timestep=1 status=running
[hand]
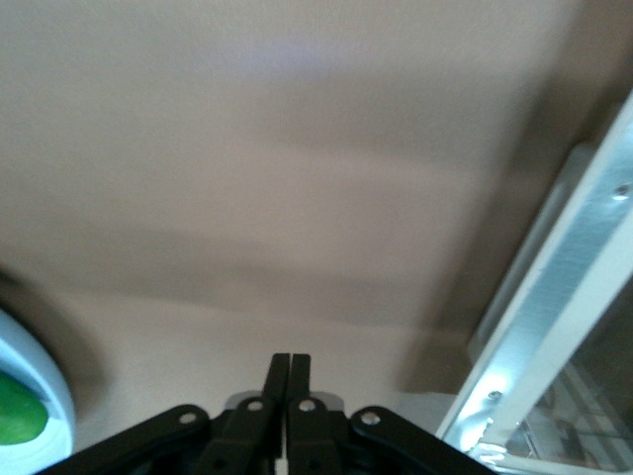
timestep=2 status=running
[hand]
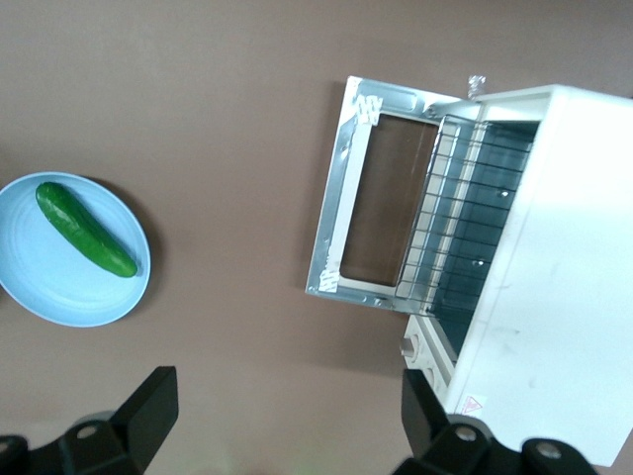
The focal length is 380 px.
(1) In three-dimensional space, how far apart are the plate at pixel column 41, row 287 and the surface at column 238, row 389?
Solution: 13.2 inches
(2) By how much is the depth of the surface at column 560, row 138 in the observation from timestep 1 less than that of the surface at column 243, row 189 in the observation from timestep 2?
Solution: 13.9 inches
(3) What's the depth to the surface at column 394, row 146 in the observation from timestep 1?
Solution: 6.9 inches
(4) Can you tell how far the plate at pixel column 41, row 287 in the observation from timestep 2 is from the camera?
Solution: 21.8 inches
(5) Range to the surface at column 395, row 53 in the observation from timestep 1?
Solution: 6.1 inches
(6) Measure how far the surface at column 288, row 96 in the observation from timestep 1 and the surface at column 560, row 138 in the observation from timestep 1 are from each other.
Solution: 4.9 inches
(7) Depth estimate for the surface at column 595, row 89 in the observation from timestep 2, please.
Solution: 19.3 inches
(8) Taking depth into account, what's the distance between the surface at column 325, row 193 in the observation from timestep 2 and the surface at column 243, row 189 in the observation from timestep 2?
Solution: 4.6 inches
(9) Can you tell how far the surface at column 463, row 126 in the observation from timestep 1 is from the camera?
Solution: 6.7 inches
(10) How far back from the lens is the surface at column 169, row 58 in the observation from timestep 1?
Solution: 6.1 inches
